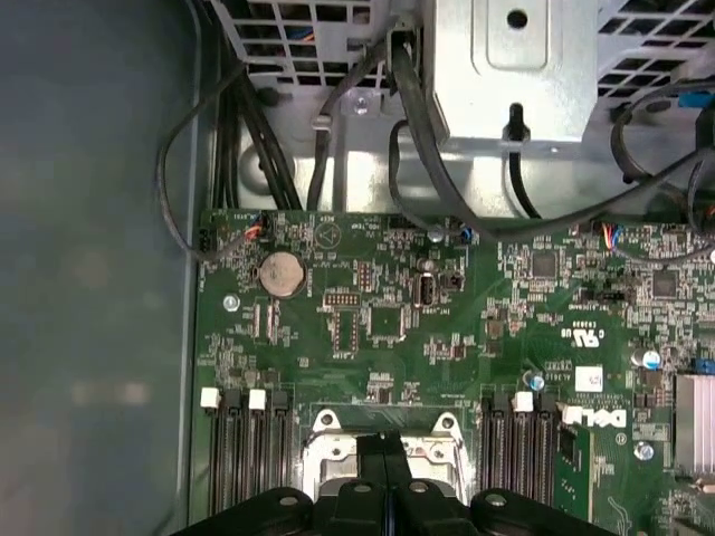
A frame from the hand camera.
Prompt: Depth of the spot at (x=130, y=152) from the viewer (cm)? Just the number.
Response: 14.7

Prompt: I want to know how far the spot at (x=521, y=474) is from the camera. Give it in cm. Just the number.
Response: 20.1

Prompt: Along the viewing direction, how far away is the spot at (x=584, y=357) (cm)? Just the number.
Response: 20.7

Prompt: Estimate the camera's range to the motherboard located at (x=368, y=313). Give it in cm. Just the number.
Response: 20.7

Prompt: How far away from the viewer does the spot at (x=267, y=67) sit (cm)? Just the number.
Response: 19.9

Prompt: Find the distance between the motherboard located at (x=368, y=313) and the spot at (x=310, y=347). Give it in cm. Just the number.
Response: 3.1

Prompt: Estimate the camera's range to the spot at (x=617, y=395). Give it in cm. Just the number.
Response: 20.6

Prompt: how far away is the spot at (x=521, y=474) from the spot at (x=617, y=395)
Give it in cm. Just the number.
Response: 5.9

